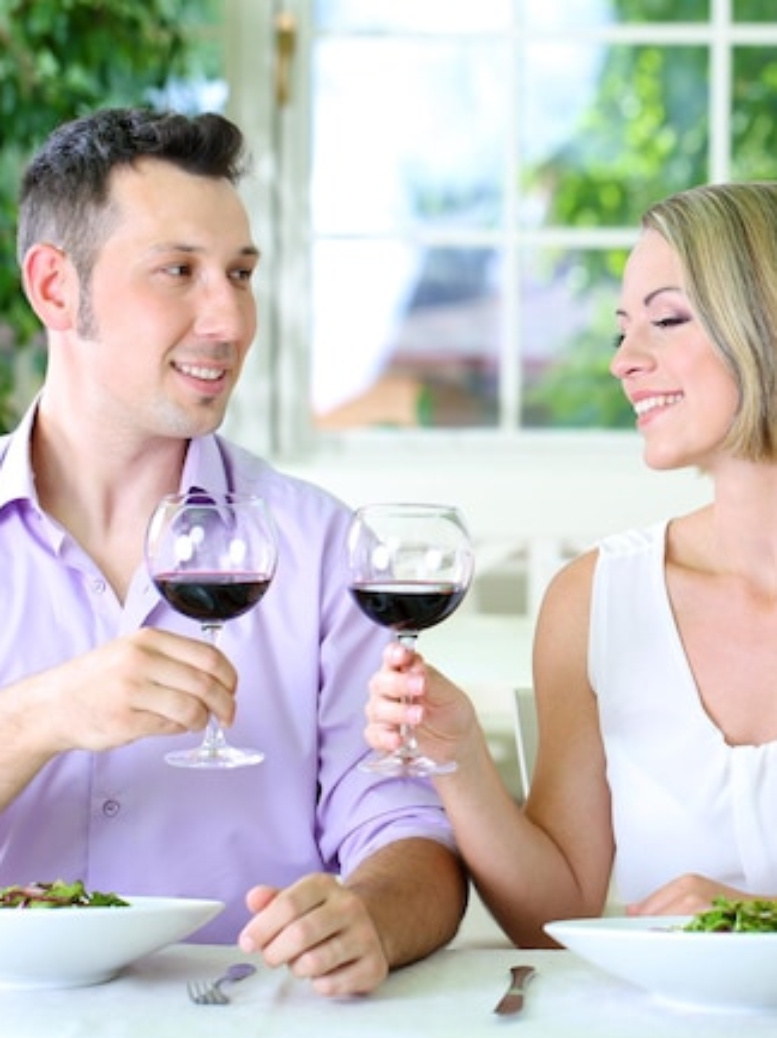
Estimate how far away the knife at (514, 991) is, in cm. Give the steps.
Opposite edges: (526, 965), (505, 1017)
Actual span across the line of sight ≈ 4.0 cm
Span in pixels = √((526 - 505)² + (1017 - 965)²) = 56 px
Focal length ≈ 3580 px
Distance = focal length × actual span / span in pixels = 3580 × 4.0 / 56 = 255.7 cm
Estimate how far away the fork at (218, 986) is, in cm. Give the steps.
Opposite edges: (189, 999), (256, 968)
Actual span across the line of sight ≈ 5.2 cm
Span in pixels = √((256 - 189)² + (999 - 968)²) = 74 px
Distance = focal length × actual span / span in pixels = 3580 × 5.2 / 74 = 251.6 cm
